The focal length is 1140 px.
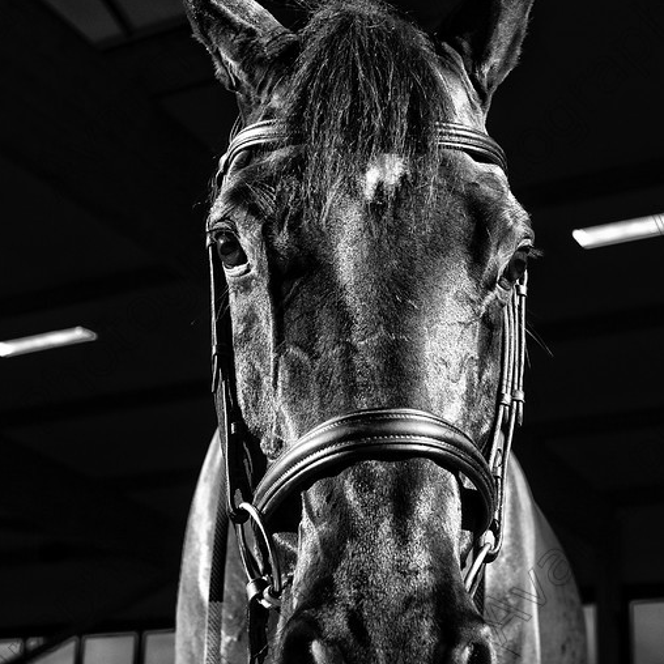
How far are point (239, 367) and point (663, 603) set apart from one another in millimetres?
14074

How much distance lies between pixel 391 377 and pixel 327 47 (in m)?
0.57

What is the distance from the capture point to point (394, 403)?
144 centimetres

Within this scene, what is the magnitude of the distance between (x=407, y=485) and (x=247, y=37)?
3.01ft

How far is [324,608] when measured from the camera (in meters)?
1.34

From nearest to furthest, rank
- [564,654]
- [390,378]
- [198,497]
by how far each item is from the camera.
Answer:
[390,378] < [198,497] < [564,654]

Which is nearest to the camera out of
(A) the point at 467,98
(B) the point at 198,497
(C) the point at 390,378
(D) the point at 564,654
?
(C) the point at 390,378

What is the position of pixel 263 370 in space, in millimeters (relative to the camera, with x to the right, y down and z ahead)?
(-96, 55, 1607)

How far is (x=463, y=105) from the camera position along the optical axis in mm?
1802

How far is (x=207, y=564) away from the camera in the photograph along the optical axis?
229 cm

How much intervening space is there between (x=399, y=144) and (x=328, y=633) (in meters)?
0.68

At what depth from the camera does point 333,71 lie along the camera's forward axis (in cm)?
169

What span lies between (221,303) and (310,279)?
32 centimetres

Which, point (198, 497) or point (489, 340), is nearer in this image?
point (489, 340)

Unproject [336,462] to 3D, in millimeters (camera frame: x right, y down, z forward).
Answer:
(6, 163, 1421)

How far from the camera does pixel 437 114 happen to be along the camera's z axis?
5.46 ft

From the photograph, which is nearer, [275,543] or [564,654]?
[275,543]

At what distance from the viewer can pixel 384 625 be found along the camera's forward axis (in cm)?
130

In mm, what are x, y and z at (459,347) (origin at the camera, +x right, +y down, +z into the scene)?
(173, 20, 1542)

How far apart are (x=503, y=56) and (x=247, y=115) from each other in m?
0.48

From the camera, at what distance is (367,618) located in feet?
4.29

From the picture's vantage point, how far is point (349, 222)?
5.11 ft

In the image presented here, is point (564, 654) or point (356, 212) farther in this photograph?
point (564, 654)
